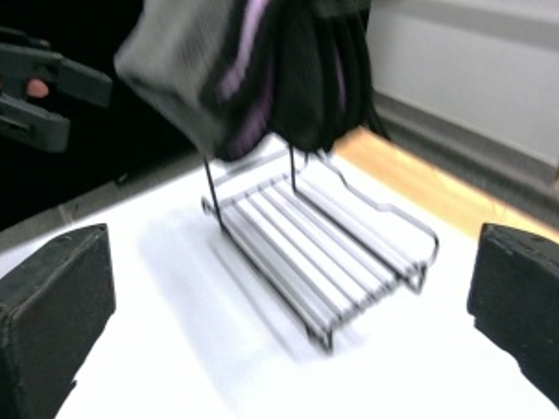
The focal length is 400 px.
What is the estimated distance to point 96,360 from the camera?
0.35m

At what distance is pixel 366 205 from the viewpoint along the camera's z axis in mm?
479

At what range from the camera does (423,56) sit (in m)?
1.57

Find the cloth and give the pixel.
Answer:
(233, 54)

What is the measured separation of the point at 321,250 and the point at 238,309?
11.0 centimetres

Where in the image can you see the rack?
[325,259]

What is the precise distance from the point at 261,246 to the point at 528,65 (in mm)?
1262

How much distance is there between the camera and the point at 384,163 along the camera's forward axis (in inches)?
22.08

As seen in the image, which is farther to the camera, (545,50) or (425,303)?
(545,50)

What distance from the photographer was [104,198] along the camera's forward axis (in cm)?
151.7

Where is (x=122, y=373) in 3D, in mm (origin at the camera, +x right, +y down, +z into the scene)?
(-136, 143, 338)

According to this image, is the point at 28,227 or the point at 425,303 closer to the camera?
the point at 425,303

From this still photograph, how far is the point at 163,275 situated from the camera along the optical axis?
1.373ft

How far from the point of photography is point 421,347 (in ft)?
1.11

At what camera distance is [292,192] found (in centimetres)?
50.6

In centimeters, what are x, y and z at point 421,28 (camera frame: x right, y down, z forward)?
(52.6, -67.4, 152.6)

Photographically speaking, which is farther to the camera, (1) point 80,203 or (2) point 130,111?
(1) point 80,203

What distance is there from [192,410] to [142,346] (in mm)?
80

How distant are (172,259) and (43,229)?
1233 millimetres
